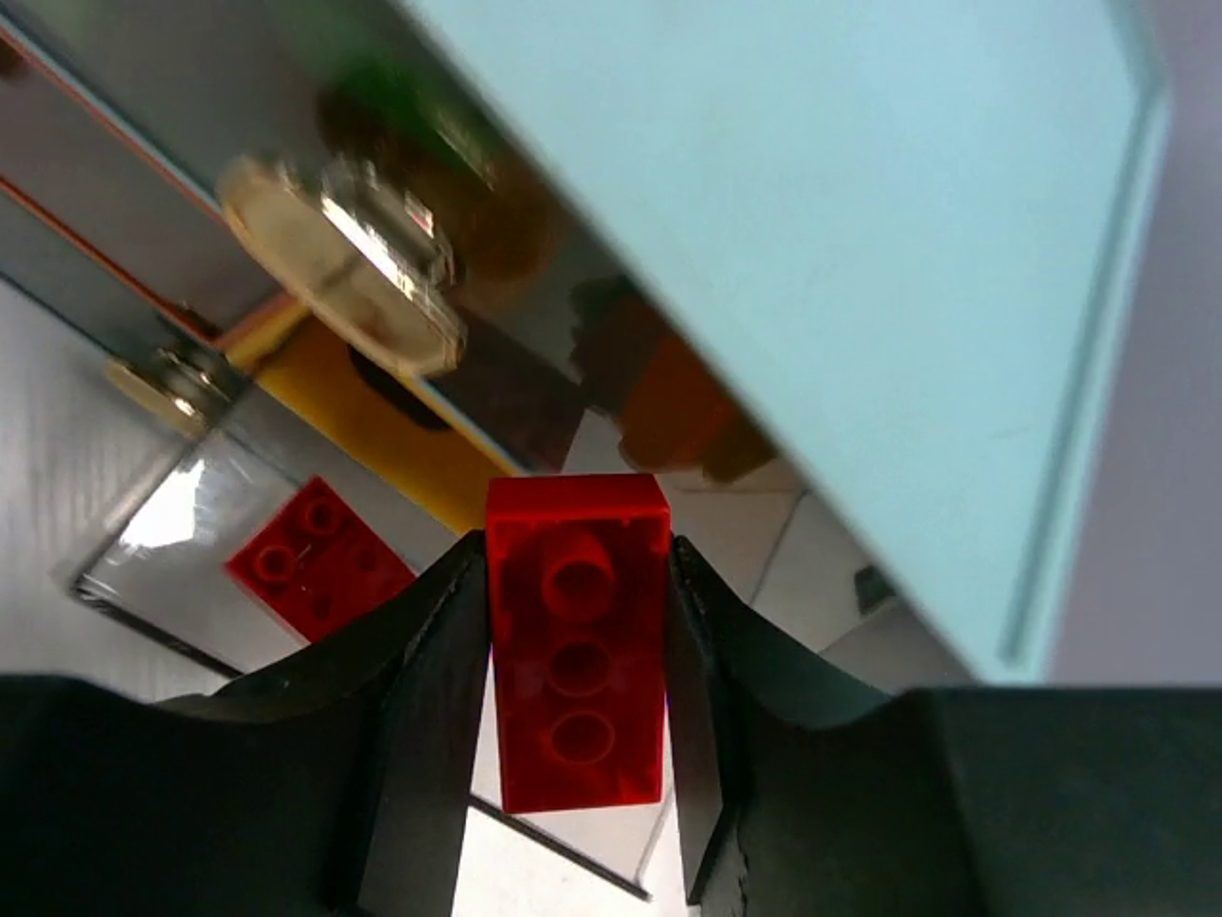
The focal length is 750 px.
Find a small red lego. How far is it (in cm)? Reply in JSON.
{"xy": [579, 545], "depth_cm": 12.2}
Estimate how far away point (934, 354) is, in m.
0.15
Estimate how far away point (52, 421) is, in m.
0.24
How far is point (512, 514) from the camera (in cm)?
12.2
